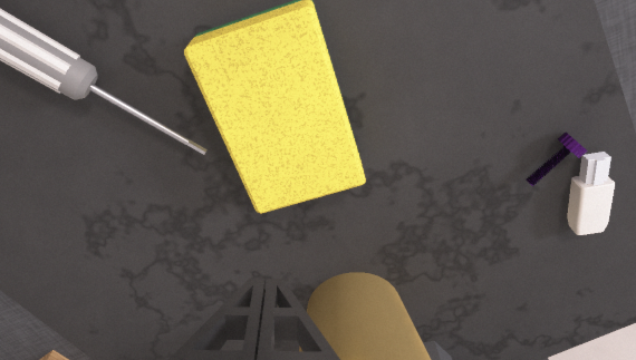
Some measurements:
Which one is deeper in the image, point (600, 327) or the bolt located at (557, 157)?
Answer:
point (600, 327)
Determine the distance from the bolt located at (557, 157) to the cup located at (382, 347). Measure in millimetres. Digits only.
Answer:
133
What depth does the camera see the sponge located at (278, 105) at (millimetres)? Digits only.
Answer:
214
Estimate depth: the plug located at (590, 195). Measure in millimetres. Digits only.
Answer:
261
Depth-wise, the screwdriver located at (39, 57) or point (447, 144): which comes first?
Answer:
screwdriver located at (39, 57)
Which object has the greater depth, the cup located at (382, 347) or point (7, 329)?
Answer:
point (7, 329)
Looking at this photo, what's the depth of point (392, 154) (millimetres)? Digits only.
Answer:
258
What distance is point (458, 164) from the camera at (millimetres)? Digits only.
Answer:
263
